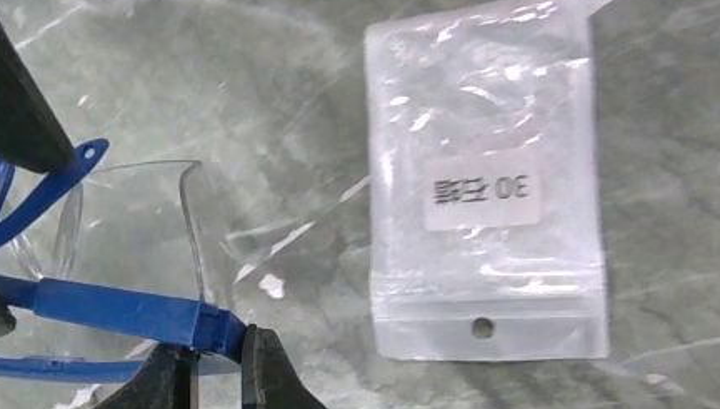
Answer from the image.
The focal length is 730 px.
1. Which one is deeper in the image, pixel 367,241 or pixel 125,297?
Pixel 367,241
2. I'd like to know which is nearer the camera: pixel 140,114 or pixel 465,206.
Pixel 465,206
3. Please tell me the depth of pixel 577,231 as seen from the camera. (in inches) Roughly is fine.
7 inches
